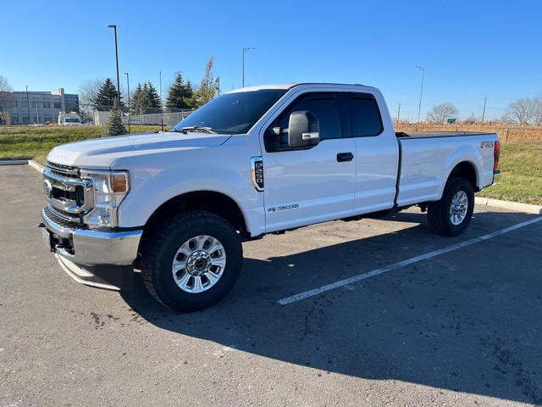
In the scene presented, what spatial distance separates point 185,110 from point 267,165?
39.6 m

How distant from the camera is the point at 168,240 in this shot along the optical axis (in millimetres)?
3451

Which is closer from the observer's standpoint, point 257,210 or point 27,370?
point 27,370

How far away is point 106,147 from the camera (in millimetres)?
3521

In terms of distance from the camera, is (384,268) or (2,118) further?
(2,118)

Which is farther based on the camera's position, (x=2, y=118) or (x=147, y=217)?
(x=2, y=118)

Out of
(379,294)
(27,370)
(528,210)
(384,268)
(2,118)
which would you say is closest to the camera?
(27,370)

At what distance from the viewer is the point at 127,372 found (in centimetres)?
285

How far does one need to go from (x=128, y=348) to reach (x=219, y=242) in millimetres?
1165

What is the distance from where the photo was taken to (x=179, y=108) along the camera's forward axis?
5578cm

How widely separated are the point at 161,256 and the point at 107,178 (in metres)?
0.77

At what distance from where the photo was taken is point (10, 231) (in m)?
6.51

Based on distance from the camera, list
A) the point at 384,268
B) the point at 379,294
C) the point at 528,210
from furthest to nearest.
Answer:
the point at 528,210, the point at 384,268, the point at 379,294

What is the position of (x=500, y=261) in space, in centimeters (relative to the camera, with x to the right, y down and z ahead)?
(291, 74, 518)

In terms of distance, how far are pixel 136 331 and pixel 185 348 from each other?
20.7 inches

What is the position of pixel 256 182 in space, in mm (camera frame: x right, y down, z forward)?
(-143, -200, 3924)

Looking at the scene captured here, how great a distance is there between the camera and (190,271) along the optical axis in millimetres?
3666

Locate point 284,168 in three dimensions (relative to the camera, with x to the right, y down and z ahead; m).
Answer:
(0.14, -0.35, 4.09)

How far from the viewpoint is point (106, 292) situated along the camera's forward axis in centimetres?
420

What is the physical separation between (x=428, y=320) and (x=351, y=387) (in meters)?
1.28

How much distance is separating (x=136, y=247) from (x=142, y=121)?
4448 centimetres

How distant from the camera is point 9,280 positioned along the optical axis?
4492 millimetres

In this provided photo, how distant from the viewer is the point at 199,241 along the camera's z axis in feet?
12.0
